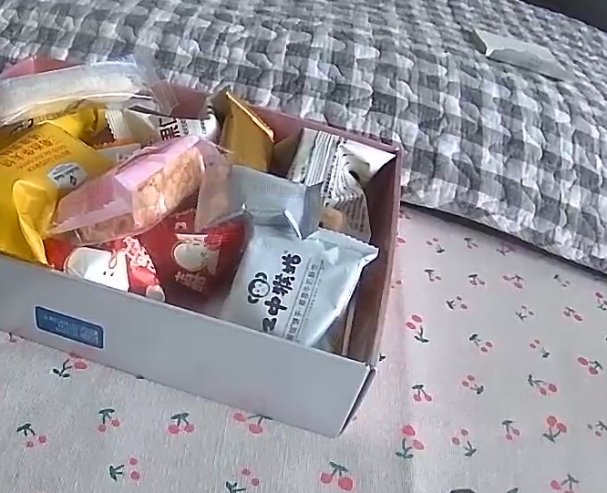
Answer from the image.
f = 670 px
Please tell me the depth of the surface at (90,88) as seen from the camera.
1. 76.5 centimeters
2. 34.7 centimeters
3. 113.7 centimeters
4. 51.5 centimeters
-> 2
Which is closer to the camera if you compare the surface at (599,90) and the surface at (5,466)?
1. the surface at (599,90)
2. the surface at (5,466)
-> 2
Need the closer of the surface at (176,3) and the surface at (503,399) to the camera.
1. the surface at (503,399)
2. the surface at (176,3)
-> 1
